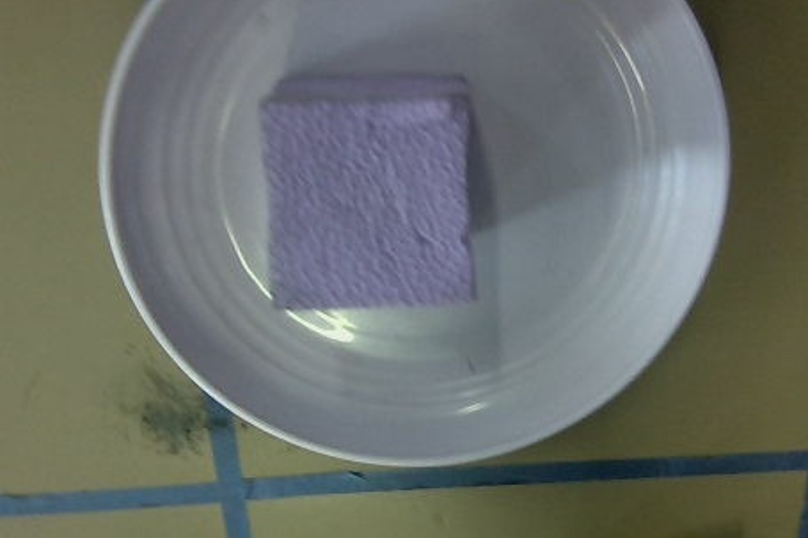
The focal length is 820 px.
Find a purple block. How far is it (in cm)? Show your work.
Location: (364, 153)
Endpoints: (270, 193), (465, 189)
Span in the image = √((465 - 270)² + (193 - 189)²) = 195 px
Actual span ≈ 5.2 cm
Distance from the camera = focal length · actual span / span in the image = 820 · 5.2 / 195 = 21.9 cm
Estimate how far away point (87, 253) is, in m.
0.292
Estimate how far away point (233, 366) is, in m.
0.289
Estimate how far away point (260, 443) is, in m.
0.323
